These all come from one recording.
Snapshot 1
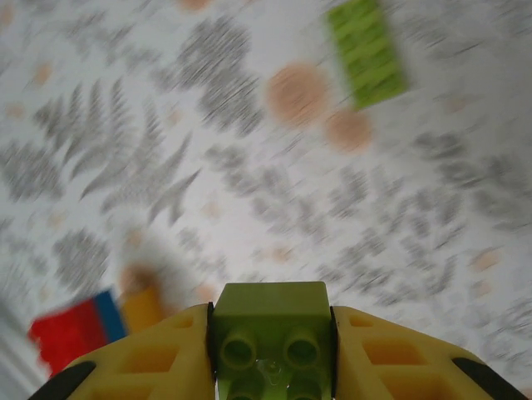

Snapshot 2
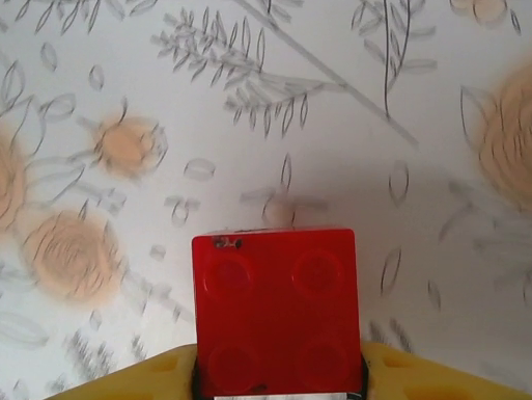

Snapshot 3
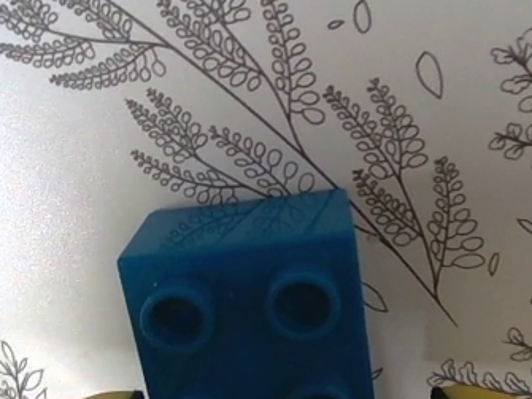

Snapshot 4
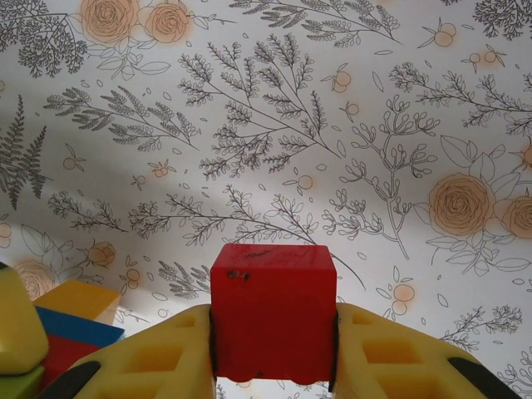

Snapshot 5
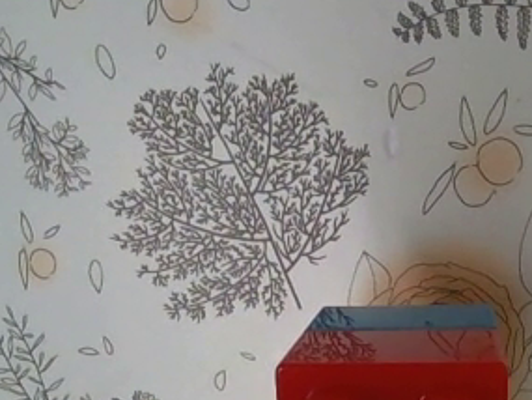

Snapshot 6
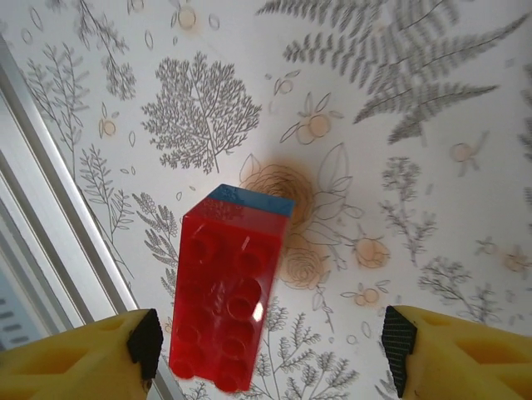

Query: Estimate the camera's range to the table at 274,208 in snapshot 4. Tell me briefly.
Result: Approximately 210mm.
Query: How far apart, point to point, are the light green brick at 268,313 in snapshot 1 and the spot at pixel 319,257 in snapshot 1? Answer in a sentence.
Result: My estimate is 152mm.
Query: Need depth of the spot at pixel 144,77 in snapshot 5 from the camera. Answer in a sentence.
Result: Its depth is about 181mm.
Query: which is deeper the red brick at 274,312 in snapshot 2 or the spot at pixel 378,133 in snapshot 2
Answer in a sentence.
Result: The spot at pixel 378,133 in snapshot 2 is the more distant one.
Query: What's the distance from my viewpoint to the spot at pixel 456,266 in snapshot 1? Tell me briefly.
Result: Depth: 208mm.
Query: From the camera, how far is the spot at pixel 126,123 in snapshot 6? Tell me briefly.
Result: 176mm or so.
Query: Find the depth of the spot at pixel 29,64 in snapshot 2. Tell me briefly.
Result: Depth: 120mm.
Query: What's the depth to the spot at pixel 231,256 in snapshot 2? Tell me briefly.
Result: Estimated at 78mm.
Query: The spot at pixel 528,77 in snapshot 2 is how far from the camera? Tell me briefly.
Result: Roughly 103mm from the viewpoint.
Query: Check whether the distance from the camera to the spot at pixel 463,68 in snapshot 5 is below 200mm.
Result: Yes.
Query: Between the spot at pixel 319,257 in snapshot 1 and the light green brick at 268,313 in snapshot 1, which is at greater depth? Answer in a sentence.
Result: The spot at pixel 319,257 in snapshot 1 is farther.
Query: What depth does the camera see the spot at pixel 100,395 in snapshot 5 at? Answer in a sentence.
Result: The camera is 191mm from the spot at pixel 100,395 in snapshot 5.
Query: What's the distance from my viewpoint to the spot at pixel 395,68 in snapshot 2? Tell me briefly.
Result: Estimated at 107mm.
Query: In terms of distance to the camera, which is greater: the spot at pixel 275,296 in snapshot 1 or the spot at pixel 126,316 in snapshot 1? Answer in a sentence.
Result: The spot at pixel 126,316 in snapshot 1 is farther.
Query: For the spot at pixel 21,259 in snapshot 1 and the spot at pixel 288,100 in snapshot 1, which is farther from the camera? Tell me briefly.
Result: the spot at pixel 21,259 in snapshot 1
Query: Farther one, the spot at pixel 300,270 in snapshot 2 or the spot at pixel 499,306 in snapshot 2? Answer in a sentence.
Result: I'd go with the spot at pixel 499,306 in snapshot 2.
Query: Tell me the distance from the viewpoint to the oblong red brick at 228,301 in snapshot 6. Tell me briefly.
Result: 104mm.
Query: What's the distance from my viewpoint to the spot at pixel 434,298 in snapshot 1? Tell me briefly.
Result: Maybe 213mm.
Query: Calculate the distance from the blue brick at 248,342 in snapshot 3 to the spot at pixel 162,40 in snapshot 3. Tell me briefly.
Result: About 45mm, straight-line.
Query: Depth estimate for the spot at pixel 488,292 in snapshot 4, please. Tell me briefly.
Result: Looks like 201mm.
